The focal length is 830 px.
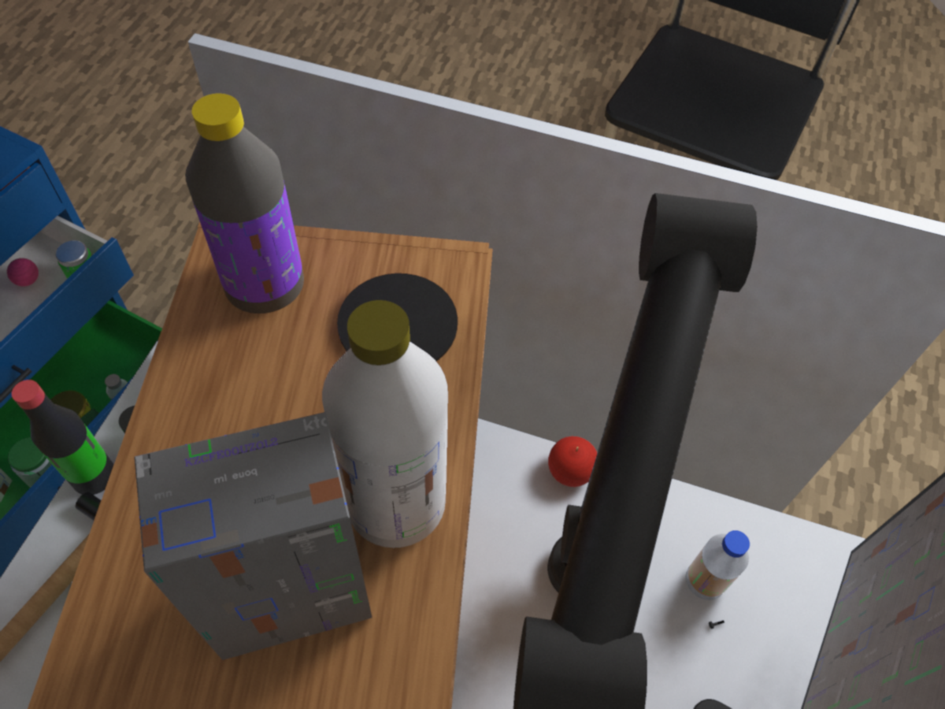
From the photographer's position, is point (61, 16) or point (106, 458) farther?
point (61, 16)

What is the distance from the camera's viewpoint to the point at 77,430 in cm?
104.9

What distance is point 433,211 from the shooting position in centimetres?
128.1

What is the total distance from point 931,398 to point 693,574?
1.370 meters

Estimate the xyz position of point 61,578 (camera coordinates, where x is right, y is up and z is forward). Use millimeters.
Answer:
(-524, -285, 1062)

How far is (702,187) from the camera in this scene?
107.4cm

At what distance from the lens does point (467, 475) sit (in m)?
0.593

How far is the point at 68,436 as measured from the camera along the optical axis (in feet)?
3.403

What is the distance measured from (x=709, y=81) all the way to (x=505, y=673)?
5.159 feet

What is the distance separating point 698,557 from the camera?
3.485 ft

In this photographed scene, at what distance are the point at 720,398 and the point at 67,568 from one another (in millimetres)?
1029

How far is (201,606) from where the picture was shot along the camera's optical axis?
434mm

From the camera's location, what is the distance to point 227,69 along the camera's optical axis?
1.180 metres

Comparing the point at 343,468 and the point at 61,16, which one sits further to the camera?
the point at 61,16

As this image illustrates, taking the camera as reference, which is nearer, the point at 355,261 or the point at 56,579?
the point at 355,261

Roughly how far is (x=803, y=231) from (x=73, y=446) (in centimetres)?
97.0

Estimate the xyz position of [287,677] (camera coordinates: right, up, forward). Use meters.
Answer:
(-0.114, -0.199, 0.514)

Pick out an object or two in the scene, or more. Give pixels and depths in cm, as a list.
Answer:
- bottle (388,428): 43.3 cm
